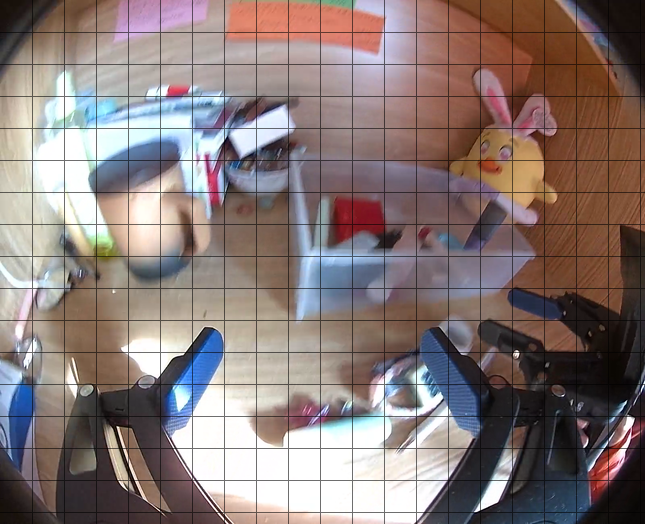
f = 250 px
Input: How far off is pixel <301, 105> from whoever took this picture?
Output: 30.2 cm.
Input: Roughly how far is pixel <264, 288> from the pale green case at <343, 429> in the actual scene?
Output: 14.0 cm.
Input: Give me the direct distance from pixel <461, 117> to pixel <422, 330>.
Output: 37.6 cm.
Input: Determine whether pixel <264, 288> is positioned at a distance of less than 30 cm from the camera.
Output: Yep.
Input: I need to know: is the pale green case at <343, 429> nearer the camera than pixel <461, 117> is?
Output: Yep.
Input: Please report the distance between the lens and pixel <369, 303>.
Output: 21.5 cm.
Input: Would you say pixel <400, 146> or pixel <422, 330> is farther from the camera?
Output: Pixel <400, 146>.
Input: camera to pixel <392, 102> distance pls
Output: 31.4 cm.
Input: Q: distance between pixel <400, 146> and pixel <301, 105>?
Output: 17.9 cm.
